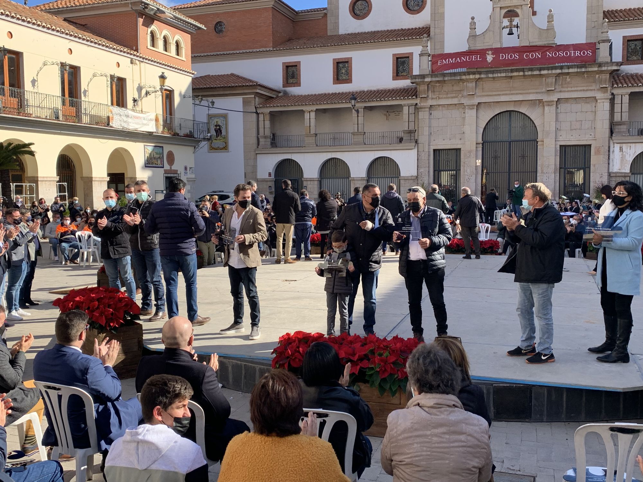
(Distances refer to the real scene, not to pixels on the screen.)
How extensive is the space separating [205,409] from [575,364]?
359 cm

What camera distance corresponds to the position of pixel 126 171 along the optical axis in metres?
28.7

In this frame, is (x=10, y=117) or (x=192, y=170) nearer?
(x=10, y=117)

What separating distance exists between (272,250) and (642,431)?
13.8m

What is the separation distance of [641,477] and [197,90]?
113 ft

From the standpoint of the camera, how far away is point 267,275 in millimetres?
11336

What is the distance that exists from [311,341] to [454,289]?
5107mm

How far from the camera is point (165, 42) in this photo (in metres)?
30.0

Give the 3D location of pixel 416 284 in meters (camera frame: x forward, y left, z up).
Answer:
(6.38, -1.03, -0.47)

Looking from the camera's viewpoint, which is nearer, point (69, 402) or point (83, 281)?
point (69, 402)

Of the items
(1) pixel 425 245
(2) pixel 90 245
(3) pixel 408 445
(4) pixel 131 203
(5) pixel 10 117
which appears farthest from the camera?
(5) pixel 10 117

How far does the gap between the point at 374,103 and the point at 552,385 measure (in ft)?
95.3

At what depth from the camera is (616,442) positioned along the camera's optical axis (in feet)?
15.7

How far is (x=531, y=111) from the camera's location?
29.5 metres

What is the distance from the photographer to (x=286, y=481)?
2316 millimetres

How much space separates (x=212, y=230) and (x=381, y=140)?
23.7 m

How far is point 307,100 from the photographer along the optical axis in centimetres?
3412

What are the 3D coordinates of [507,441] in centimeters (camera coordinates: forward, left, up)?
(465, -148, -159)

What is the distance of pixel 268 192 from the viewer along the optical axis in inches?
1364

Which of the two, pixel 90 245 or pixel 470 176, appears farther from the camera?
pixel 470 176

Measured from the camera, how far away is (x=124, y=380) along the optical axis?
20.4 ft

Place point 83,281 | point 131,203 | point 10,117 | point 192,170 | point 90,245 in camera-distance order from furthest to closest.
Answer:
point 192,170 > point 10,117 > point 90,245 > point 83,281 > point 131,203

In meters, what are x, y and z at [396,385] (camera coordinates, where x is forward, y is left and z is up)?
(4.71, -0.61, -1.16)
